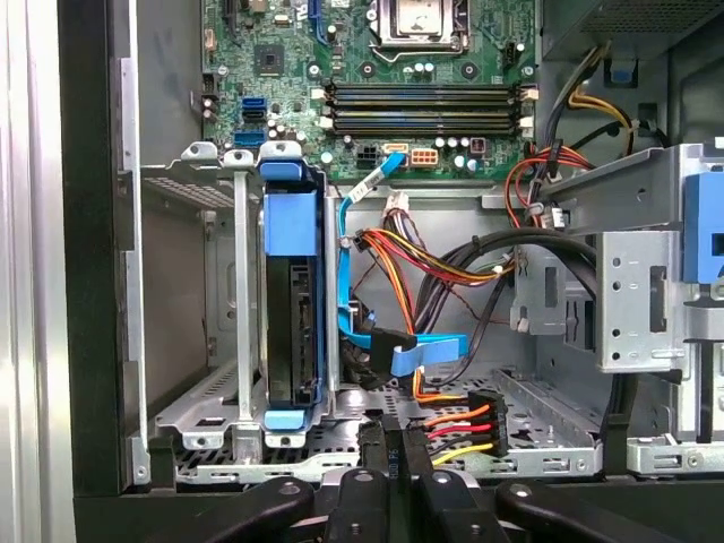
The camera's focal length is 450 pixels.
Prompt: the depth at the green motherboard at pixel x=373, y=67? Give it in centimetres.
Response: Around 33.1 centimeters.

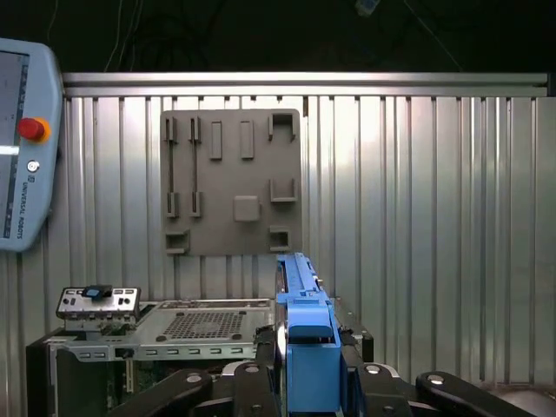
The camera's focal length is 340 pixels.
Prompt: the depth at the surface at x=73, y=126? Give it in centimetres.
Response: Around 51.3 centimeters.

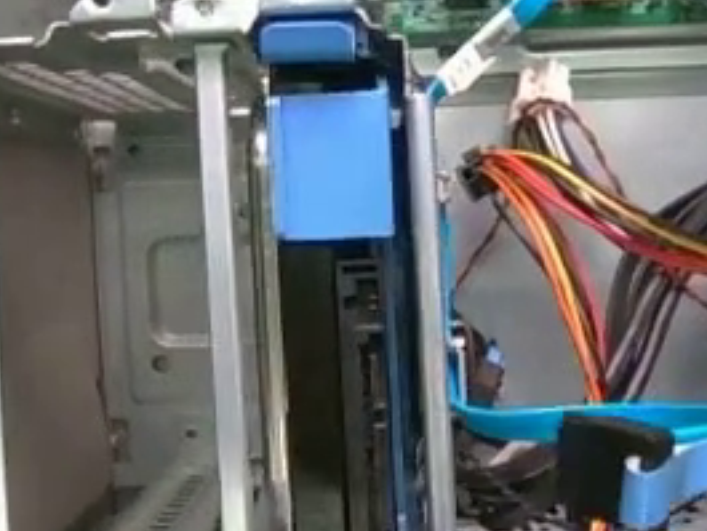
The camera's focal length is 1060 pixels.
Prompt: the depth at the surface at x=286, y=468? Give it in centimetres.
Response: Around 19.9 centimeters.

